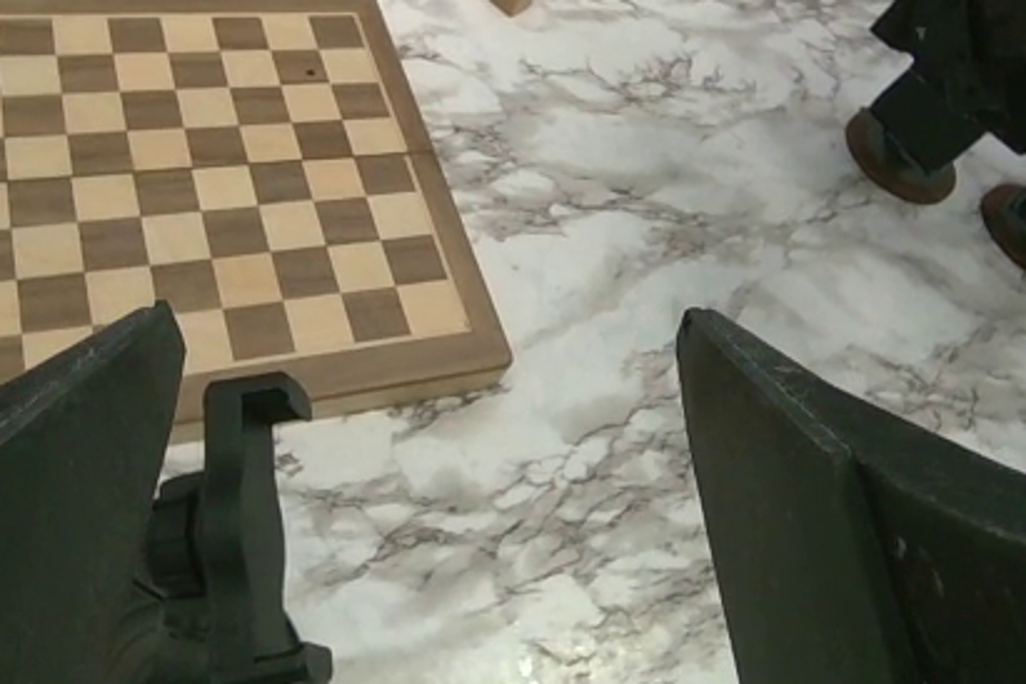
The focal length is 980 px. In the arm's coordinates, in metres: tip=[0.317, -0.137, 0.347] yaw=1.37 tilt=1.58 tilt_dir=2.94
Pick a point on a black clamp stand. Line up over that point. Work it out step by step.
Black clamp stand: pixel (215, 675)
Spot straight below the gripper: (287, 611)
Error right in the image ≈ -0.016 m
Error up in the image ≈ -0.020 m
Image right, in the arm's axes = (cos(yaw), sin(yaw)) = (cos(1.37), sin(1.37)) = (0.199, 0.980)
Image up, in the arm's axes = (-sin(yaw), cos(yaw)) = (-0.980, 0.199)
Move = error right × image right + error up × image up = -0.016 × (0.199, 0.980) + (-0.020) × (-0.980, 0.199) = (0.016, -0.020) m
Goal = tip + move = (0.317, -0.137) + (0.016, -0.020) = (0.333, -0.157) m
Length of the move = √(0.016² + (-0.020)²) = 0.026 m
Lined up to begin with (within 0.02 m)? 0.026 ≥ 0.02, so no
